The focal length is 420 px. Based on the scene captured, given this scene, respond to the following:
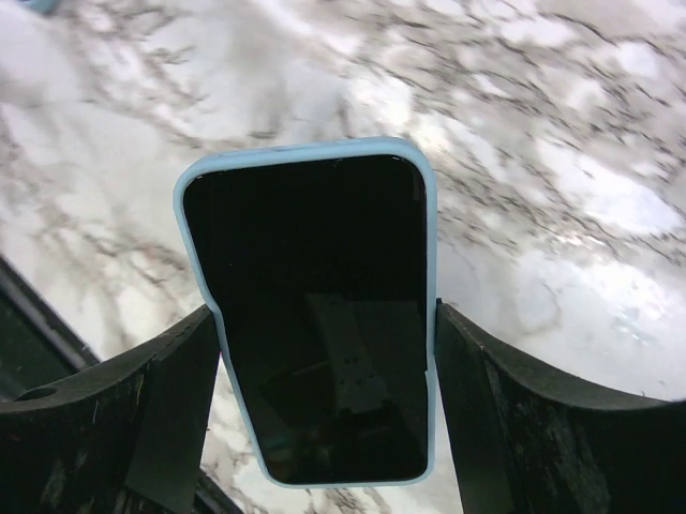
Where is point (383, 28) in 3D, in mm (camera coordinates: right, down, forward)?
(20, -125, 226)

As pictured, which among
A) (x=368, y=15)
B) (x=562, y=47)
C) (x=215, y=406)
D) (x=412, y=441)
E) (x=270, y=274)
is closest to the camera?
(x=270, y=274)

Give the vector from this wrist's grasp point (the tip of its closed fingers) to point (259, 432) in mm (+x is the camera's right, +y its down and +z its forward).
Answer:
(-28, 48, 15)

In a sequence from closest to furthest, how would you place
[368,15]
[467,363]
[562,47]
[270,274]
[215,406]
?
[467,363] < [270,274] < [562,47] < [368,15] < [215,406]

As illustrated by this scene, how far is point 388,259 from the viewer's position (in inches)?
4.96

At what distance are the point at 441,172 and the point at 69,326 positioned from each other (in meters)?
0.29

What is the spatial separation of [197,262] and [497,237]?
0.15 m

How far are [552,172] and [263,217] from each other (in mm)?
157

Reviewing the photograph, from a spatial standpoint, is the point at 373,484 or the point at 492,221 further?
the point at 492,221

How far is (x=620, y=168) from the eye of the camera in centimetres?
20.0

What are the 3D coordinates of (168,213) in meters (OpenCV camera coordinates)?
(-0.116, -0.030, 0.274)

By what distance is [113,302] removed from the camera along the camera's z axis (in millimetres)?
294

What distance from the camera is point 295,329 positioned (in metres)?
0.14

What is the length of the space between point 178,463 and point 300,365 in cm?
5.2

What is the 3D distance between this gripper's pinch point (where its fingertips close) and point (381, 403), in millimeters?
39

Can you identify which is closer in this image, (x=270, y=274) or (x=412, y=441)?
(x=270, y=274)

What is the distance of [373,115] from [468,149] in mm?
55

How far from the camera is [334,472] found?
0.17m

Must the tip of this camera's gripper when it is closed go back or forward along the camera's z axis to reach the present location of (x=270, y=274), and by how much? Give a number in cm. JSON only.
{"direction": "back", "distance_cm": 1.9}

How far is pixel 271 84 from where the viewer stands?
9.70 inches

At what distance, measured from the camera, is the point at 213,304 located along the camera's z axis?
0.442 ft

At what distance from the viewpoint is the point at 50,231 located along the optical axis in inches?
12.00

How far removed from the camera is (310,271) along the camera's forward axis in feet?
0.42

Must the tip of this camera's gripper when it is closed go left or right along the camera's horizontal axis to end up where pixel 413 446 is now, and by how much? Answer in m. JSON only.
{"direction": "right", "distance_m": 0.033}

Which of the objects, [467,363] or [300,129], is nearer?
[467,363]

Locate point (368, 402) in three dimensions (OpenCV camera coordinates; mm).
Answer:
(8, 53, 155)

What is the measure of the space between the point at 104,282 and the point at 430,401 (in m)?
0.25
